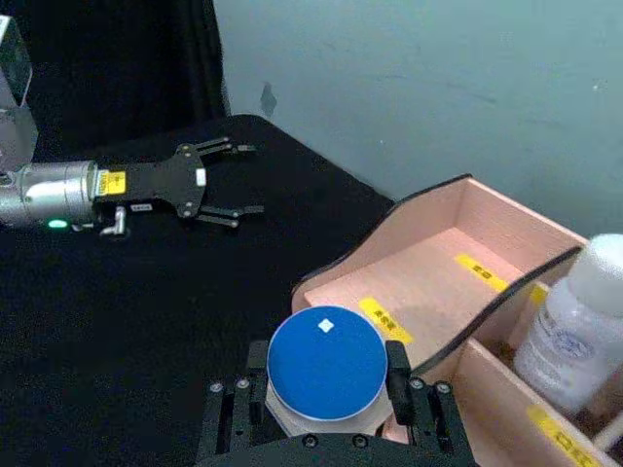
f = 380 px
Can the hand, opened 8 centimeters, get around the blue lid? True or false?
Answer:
True.
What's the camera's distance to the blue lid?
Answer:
14.9 centimeters.
